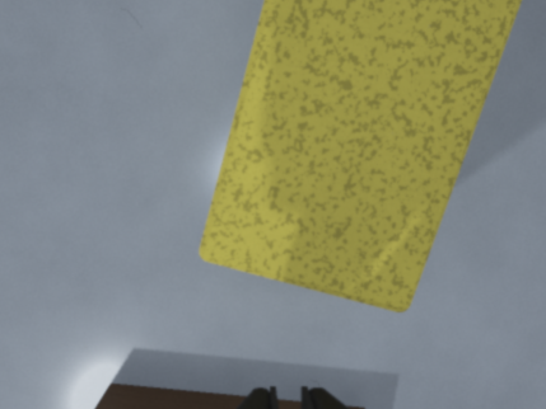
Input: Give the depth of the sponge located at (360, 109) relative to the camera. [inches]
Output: 4.0
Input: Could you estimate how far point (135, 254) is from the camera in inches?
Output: 5.5
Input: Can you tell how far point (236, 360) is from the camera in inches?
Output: 5.7
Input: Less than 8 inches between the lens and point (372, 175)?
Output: yes
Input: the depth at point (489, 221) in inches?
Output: 6.0
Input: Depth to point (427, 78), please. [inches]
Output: 4.1
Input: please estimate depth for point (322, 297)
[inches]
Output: 5.8
